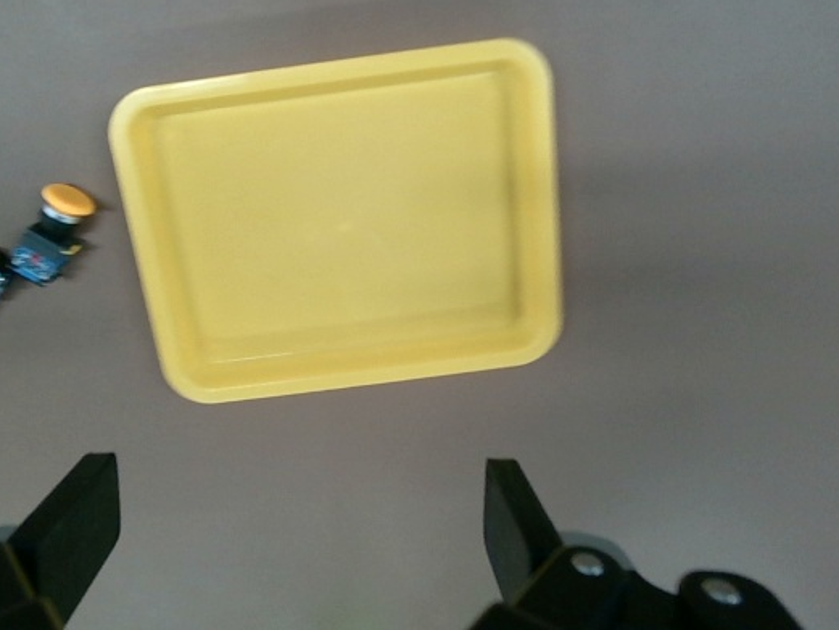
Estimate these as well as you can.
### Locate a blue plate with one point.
not in this picture

### Does the tray at column 338, row 237 measure less than 0.7 meters from side to side?
yes

